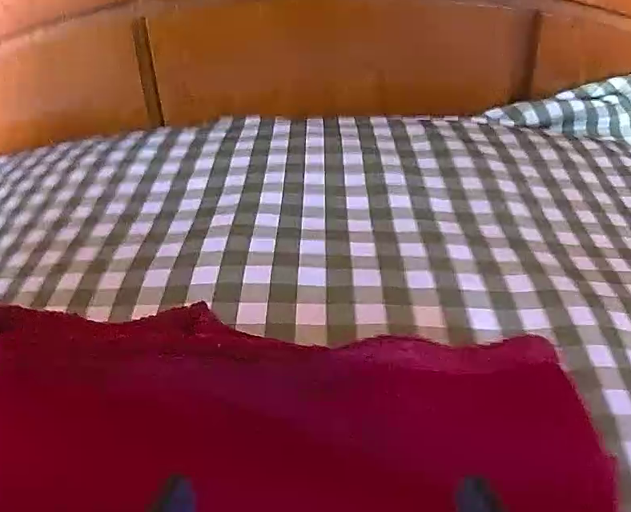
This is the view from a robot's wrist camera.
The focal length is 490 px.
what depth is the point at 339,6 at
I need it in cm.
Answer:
~45.2 centimeters.
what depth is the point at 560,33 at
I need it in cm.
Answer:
~44.7 centimeters.
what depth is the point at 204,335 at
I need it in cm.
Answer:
~21.9 centimeters.
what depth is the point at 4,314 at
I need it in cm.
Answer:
~24.1 centimeters.
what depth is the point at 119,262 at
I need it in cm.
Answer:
~29.1 centimeters.
